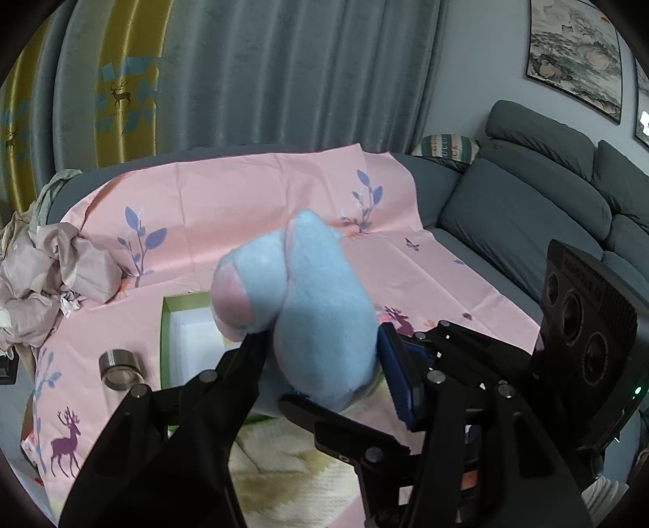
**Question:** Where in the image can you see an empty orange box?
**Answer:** I can't tell, because I don't see any empty orange box.

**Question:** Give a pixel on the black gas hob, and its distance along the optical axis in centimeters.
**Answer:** This photo doesn't show any black gas hob.

**Question:** Determine whether the point at (x=354, y=287) is positioned at a distance of less than 24cm from the camera.
**Answer:** Yes.

**Question:** How much more distant than the point at (x=334, y=371) is the point at (x=270, y=427)?
**Answer:** 11.7cm.

**Question:** Find the green-rimmed box. Give the pixel, then the depth in centimeters.
**Answer:** (x=164, y=341), 26.7cm

